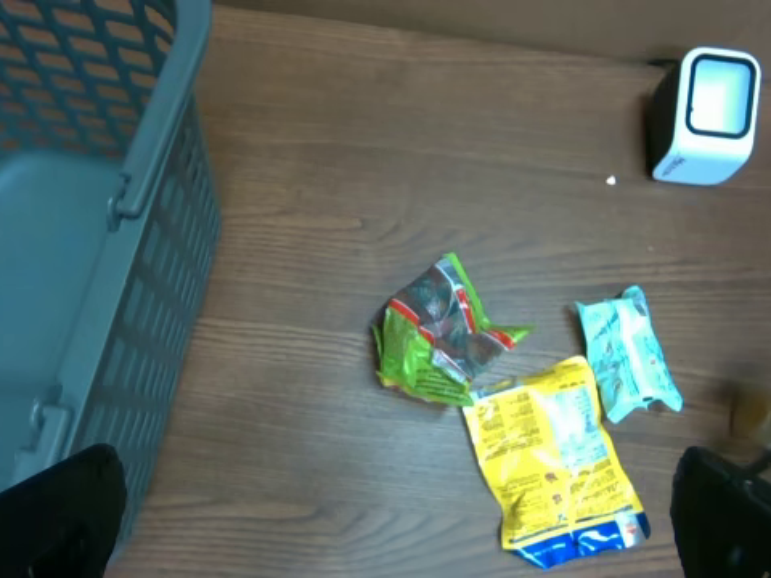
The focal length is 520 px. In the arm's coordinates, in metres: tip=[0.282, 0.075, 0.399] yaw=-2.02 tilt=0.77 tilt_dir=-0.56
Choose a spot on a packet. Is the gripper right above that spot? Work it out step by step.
Packet: pixel (558, 482)
Spot straight below the gripper: (342, 457)
Error right in the image ~ 0.197 m
Error up in the image ~ -0.020 m
Image right, in the arm's axes = (cos(yaw), sin(yaw)) = (cos(-2.02), sin(-2.02)) = (-0.434, -0.901)
Image up, in the arm's axes = (-sin(yaw), cos(yaw)) = (0.901, -0.434)
Move = error right * image right + error up * image up = 0.197 * (-0.434, -0.901) + (-0.020) * (0.901, -0.434) = (-0.104, -0.169) m
Target = tip + move = (0.282, 0.075) + (-0.104, -0.169) = (0.178, -0.094) m
Length of the move = sqrt((-0.104)**2 + (-0.169)**2) = 0.198 m
Lined up (within 0.02 m)? 0.198 >= 0.02, so no
